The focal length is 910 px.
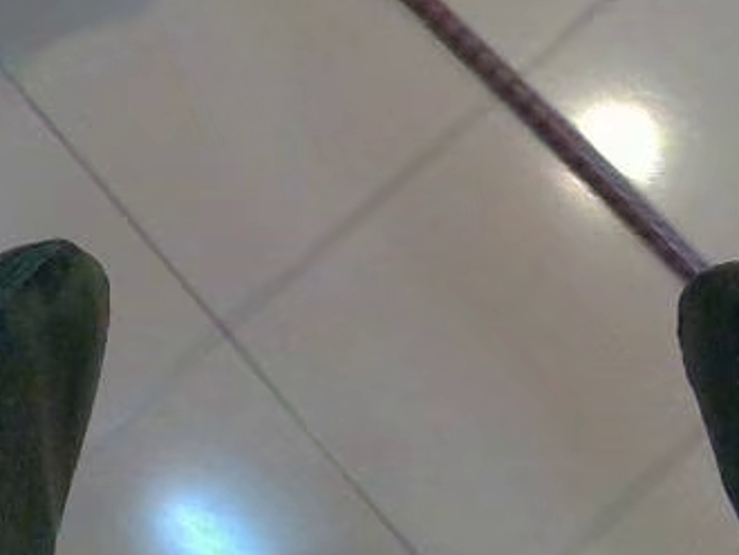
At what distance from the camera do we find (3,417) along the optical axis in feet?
0.226

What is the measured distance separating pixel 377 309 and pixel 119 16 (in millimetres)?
336

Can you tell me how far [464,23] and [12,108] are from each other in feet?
1.275

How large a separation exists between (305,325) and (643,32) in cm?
37.3

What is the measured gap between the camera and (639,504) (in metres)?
0.682

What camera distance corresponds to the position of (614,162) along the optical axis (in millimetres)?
735

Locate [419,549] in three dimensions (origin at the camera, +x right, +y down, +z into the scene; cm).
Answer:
(3.6, 19.7, 67.2)

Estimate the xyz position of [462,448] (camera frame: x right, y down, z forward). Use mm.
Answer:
(68, 127, 688)

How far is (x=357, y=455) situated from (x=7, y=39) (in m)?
0.461

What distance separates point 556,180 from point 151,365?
352mm

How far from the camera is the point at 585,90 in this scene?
2.459ft

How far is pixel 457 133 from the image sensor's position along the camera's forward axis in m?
0.737

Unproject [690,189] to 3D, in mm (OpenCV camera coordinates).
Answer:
(255, -71, 738)

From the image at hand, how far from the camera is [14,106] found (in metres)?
0.745

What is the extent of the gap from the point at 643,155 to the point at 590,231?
7.8 centimetres

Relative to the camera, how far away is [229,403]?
2.264ft

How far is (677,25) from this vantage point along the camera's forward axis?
767 mm

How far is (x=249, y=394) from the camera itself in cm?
69.2
